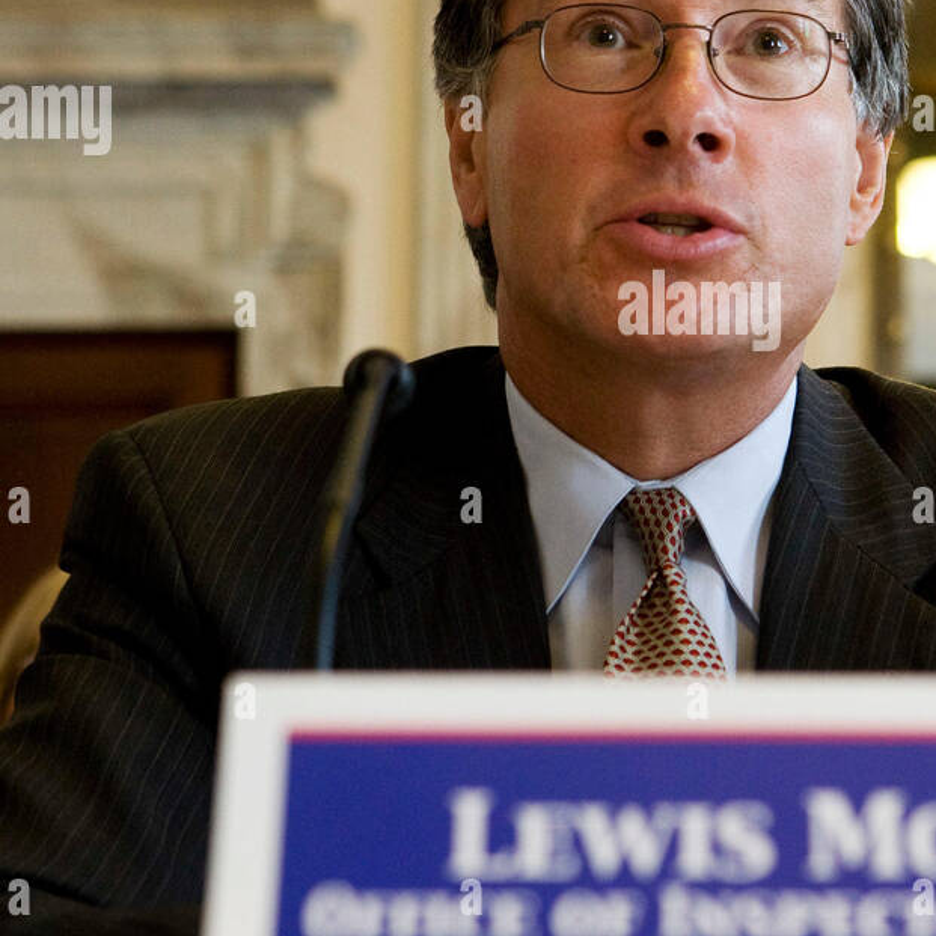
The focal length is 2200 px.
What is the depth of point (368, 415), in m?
1.043
